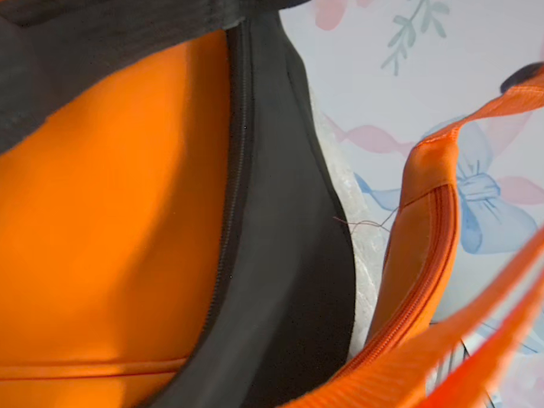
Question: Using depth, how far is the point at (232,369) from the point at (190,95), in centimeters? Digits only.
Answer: 12.8

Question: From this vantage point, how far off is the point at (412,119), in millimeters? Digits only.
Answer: 444

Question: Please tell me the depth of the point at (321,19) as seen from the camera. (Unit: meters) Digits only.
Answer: 0.431

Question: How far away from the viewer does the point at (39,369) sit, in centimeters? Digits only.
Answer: 10.9

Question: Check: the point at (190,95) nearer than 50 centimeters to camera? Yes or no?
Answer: Yes

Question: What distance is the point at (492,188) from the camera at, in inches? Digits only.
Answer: 17.6

